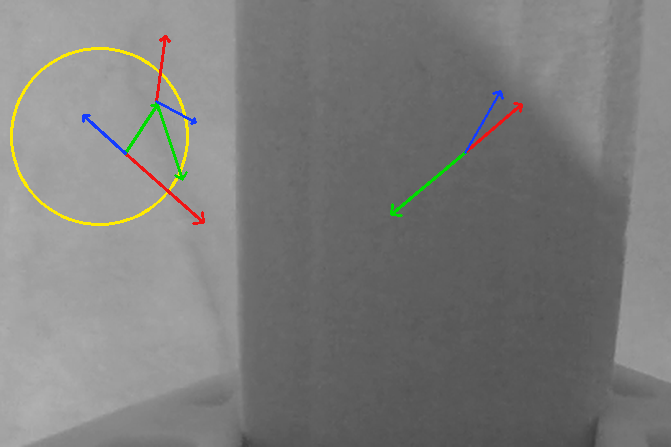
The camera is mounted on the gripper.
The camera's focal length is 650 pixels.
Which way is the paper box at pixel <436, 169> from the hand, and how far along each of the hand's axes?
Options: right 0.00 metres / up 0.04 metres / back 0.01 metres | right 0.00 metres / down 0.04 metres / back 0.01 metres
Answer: right 0.00 metres / up 0.04 metres / back 0.01 metres
